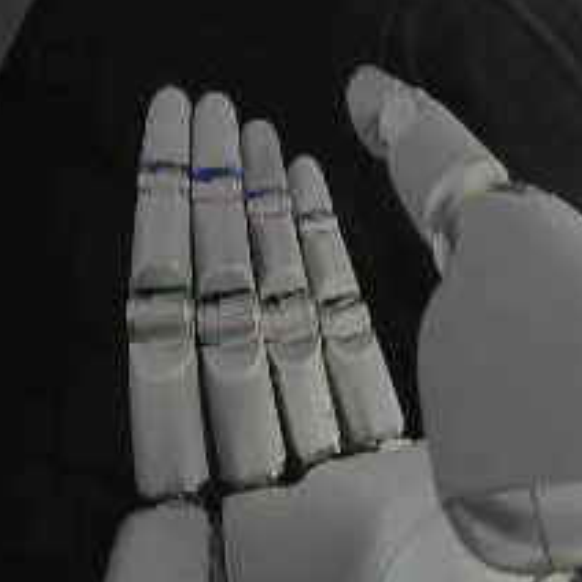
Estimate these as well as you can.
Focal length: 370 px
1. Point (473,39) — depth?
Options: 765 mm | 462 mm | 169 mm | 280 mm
765 mm
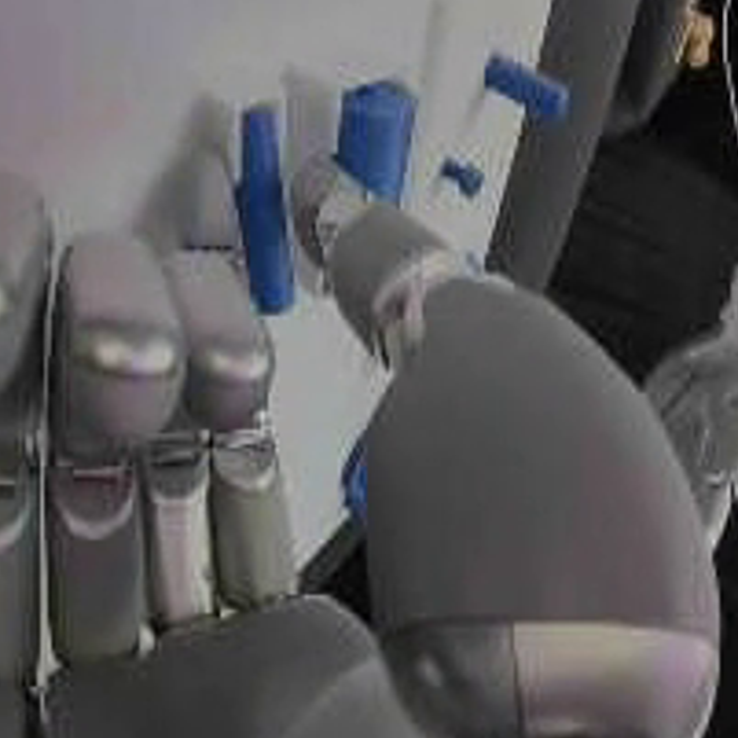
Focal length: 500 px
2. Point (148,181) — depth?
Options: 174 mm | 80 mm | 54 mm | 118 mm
118 mm
